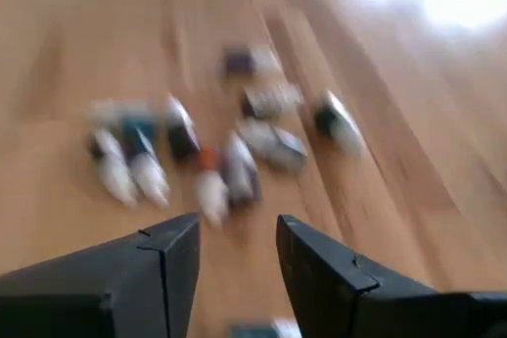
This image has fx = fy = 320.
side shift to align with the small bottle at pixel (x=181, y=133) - 3.1 cm left
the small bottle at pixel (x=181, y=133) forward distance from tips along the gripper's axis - 11.4 cm
